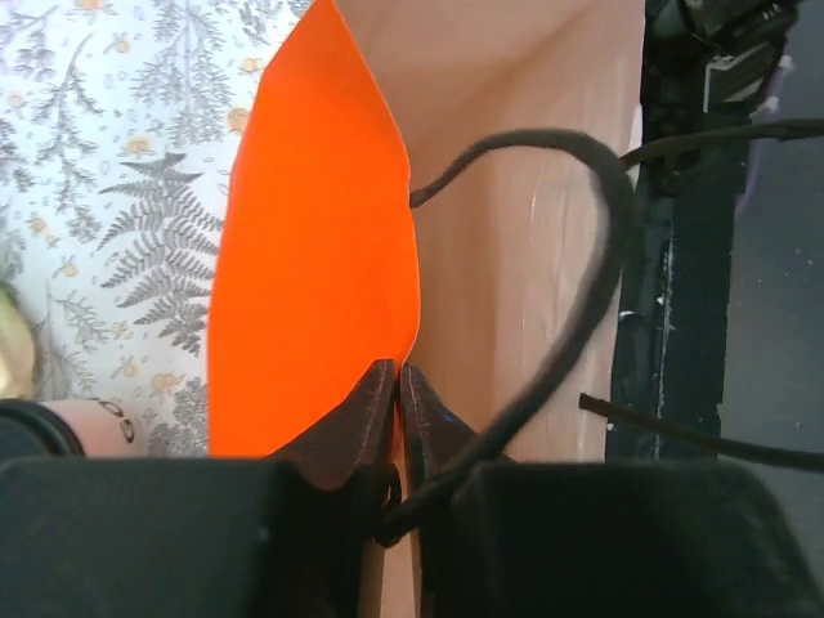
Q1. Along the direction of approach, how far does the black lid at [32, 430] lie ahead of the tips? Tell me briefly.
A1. Roughly 4.1 centimetres.

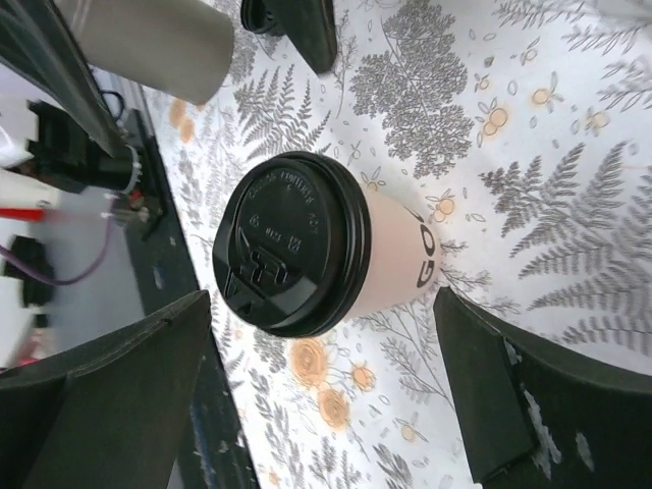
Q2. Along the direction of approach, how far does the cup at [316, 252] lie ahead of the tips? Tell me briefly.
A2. Roughly 2.4 centimetres.

